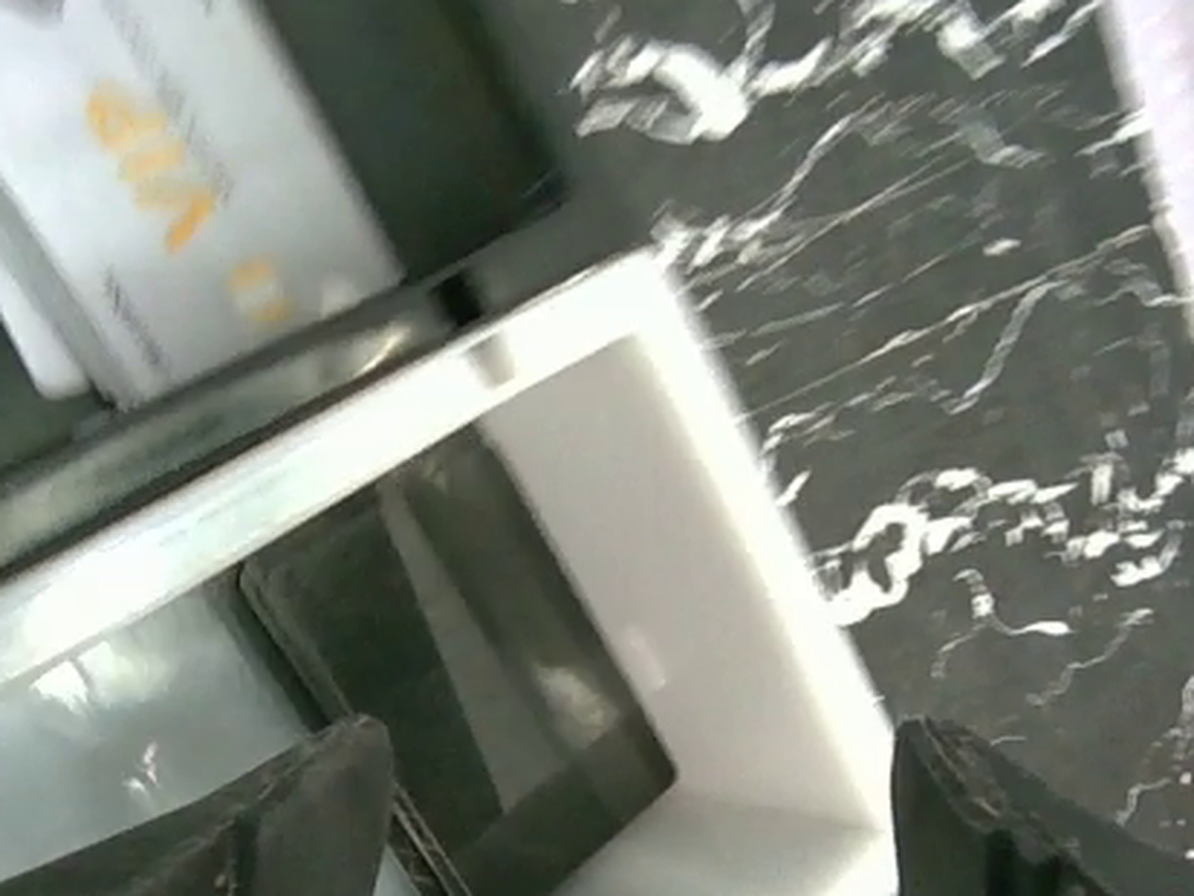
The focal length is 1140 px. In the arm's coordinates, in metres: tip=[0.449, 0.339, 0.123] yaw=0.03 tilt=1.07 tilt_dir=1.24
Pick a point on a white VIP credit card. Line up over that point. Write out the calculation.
White VIP credit card: at (105, 114)
Spot straight below the gripper: (381, 725)
Offset right in the picture ≈ -0.057 m
Offset up in the picture ≈ 0.102 m
Picture right, in the arm's axes = (cos(yaw), sin(yaw)) = (cos(0.03), sin(0.03)) = (1.000, 0.030)
Picture up, in the arm's axes = (-sin(yaw), cos(yaw)) = (-0.030, 1.000)
Move = offset right × picture right + offset up × picture up = -0.057 × (1.000, 0.030) + 0.102 × (-0.030, 1.000) = (-0.060, 0.100) m
Target = tip + move = (0.449, 0.339) + (-0.060, 0.100) = (0.389, 0.439) m
Length of the move = √((-0.060)² + 0.100²) = 0.117 m
Lined up before moving (within 0.02 m)? 0.117 ≥ 0.02, so no
